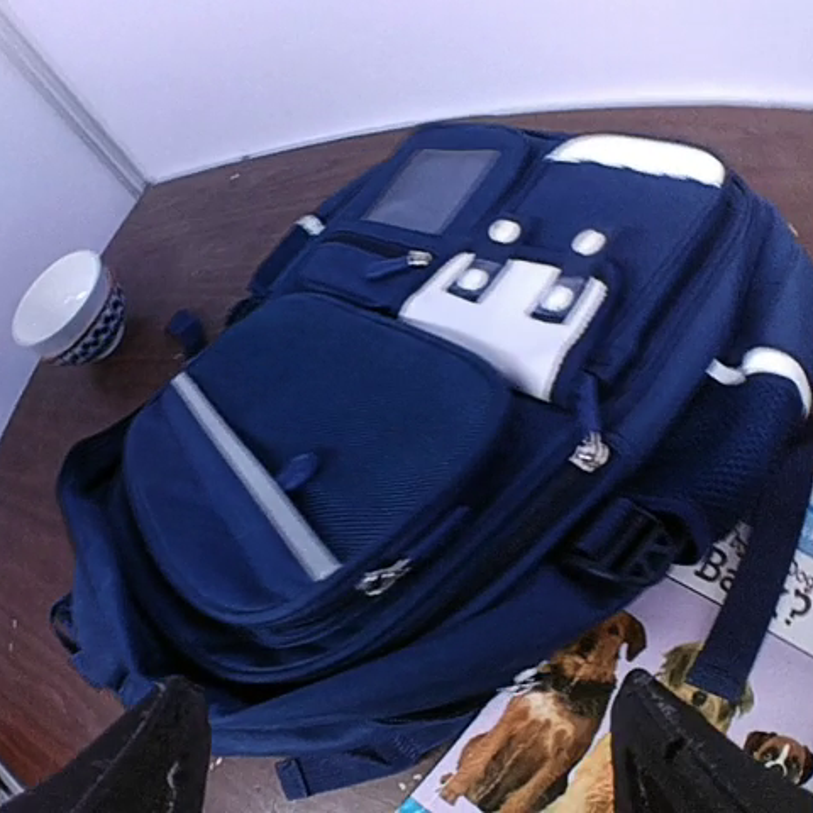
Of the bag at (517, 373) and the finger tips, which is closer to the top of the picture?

the bag at (517, 373)

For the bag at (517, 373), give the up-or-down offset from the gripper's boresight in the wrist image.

up 0.2 cm

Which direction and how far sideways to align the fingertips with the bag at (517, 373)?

right 4.9 cm

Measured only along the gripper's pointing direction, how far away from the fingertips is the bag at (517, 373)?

about 16.3 cm

